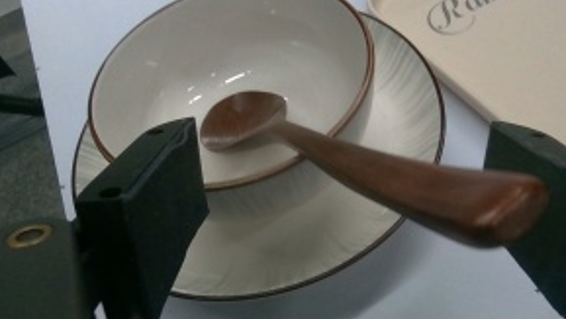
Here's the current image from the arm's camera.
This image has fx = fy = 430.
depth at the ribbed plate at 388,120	21.6 cm
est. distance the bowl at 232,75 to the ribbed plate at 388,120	8.5 cm
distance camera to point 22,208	112.3 cm
